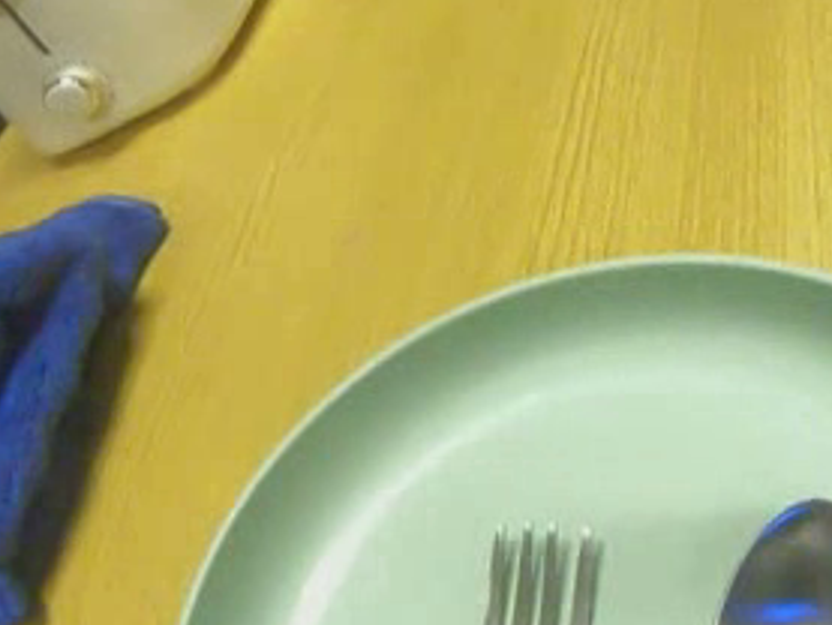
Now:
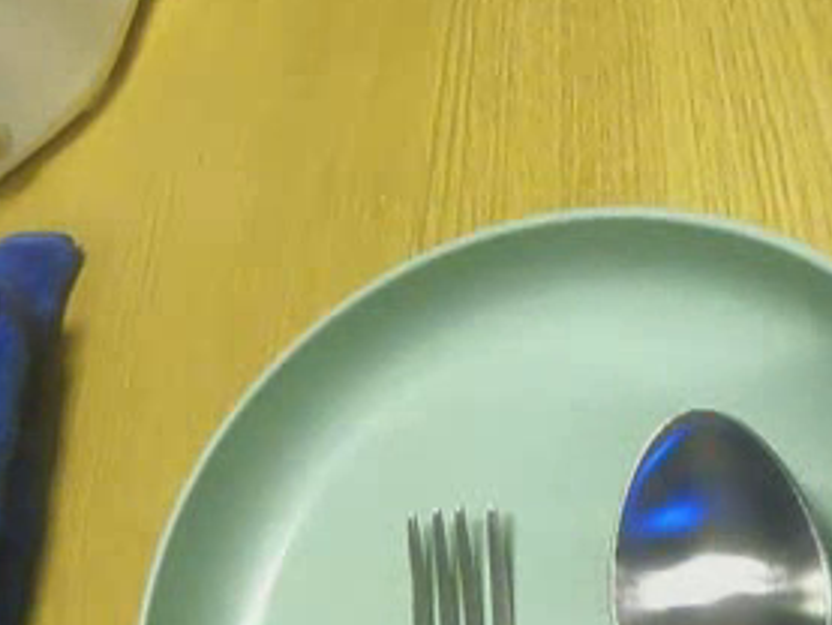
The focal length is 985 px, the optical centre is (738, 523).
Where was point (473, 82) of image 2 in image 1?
[599, 123]
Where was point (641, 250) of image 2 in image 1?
[769, 305]
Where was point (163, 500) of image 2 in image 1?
[218, 481]
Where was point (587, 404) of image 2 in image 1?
[687, 440]
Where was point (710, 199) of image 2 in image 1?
[827, 269]
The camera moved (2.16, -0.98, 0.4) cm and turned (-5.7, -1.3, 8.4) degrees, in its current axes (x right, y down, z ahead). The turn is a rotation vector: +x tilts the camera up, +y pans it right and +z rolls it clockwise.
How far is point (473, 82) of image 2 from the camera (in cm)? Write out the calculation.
In image 1: (599, 123)
Lens distortion: too large to triangulate
Depth ≈ 27.0 cm
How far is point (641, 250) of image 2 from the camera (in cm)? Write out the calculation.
In image 1: (769, 305)
Lens distortion: too large to triangulate
Depth ≈ 19.3 cm
